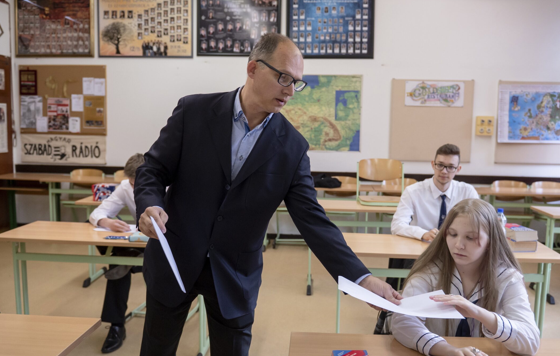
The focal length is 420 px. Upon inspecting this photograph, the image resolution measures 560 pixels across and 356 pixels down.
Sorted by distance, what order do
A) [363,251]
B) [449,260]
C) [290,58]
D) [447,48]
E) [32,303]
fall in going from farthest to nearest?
[447,48] → [32,303] → [363,251] → [449,260] → [290,58]

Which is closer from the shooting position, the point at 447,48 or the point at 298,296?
the point at 298,296

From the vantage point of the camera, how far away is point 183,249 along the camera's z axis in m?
1.40

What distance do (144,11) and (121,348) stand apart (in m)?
4.27

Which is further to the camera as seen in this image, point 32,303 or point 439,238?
point 32,303

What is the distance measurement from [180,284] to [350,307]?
8.31 ft

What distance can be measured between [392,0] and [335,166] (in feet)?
7.16

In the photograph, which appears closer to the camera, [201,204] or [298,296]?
[201,204]

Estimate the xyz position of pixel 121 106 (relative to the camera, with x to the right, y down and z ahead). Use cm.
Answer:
(-208, -95, 557)

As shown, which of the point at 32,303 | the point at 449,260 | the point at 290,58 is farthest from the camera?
the point at 32,303

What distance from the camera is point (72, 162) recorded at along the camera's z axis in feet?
18.7

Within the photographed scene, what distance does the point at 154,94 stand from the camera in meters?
5.50

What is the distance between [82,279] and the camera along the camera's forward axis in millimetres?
3956

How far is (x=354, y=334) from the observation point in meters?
1.31

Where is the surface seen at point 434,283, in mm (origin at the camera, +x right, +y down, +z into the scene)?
(560, 383, 1485)

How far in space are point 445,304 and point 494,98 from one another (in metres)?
4.68

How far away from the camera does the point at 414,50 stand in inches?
202

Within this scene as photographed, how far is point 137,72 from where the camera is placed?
549 centimetres

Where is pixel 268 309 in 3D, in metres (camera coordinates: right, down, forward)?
(-0.09, 1.04, 3.30)

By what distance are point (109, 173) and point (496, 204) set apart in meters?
4.99

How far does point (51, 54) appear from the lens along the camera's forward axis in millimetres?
5595

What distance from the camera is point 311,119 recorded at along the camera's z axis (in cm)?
531

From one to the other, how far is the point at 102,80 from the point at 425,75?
4146 mm
